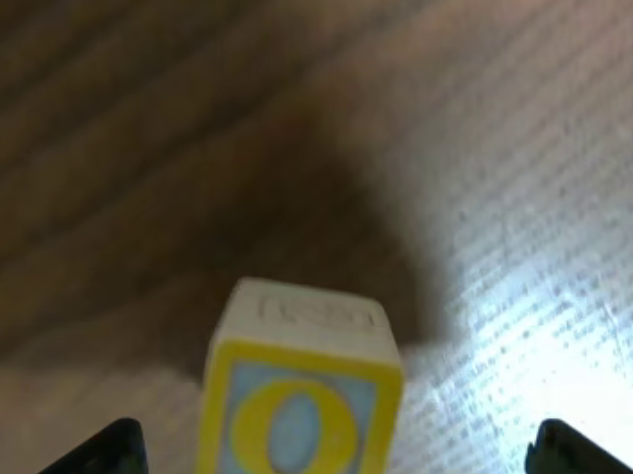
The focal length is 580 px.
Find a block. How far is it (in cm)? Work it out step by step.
Pixel: (303, 363)
Opposite edges: (205, 388), (394, 418)
Apparent span = sqrt((394 - 205)^2 + (418 - 388)^2) = 191 px
Actual span: about 2.9 cm
Distance from the camera = focal length * actual span / apparent span = 580 * 2.9 / 191 = 8.8 cm
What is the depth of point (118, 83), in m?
0.106
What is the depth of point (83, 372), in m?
0.118
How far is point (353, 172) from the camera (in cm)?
11.1
